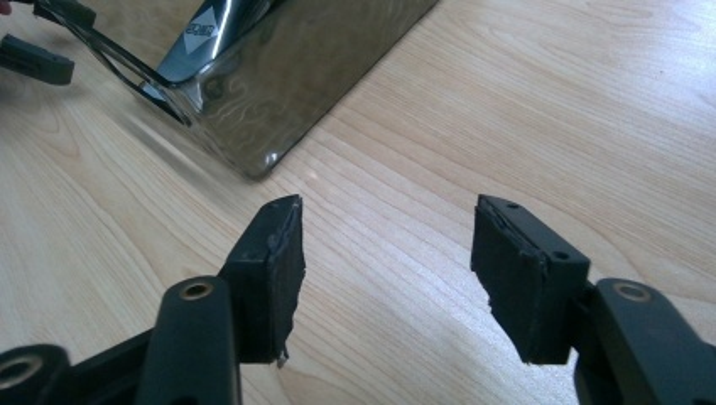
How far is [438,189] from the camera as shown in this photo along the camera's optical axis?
7.37 inches

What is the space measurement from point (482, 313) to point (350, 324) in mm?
57

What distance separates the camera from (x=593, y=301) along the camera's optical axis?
0.068 m

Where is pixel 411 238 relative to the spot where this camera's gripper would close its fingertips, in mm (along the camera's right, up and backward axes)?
(17, -11, -65)

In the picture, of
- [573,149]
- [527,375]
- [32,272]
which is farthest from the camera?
[32,272]

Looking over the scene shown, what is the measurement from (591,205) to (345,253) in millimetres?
117

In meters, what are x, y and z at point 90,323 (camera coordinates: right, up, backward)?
(-0.137, -0.062, -0.187)

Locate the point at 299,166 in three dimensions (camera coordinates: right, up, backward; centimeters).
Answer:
(-3.3, 2.1, -21.1)

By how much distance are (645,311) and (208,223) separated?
194 millimetres

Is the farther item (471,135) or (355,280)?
(471,135)

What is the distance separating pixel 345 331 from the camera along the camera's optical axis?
162 millimetres

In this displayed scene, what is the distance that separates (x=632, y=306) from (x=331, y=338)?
0.122 metres

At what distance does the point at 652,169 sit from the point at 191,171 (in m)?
0.247

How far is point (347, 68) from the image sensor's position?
21.9 centimetres

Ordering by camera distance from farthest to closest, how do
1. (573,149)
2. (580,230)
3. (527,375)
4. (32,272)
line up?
(32,272), (573,149), (580,230), (527,375)

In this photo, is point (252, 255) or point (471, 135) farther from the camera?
point (471, 135)

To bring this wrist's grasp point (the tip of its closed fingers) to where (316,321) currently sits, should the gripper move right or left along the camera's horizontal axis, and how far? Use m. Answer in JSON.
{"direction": "left", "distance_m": 0.027}

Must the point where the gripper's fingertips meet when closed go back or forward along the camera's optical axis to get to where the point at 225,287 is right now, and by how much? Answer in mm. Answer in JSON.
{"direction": "back", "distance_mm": 45}

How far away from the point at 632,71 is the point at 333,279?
19.7cm

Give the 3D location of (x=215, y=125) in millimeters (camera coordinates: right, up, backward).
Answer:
(-67, 36, -172)

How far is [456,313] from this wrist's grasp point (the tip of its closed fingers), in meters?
0.069

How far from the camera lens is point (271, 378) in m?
0.158

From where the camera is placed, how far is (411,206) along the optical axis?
0.186 meters

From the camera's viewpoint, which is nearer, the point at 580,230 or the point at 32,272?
the point at 580,230

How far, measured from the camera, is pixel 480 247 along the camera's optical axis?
0.329 feet

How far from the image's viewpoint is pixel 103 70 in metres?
0.300

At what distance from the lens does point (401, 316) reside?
160mm
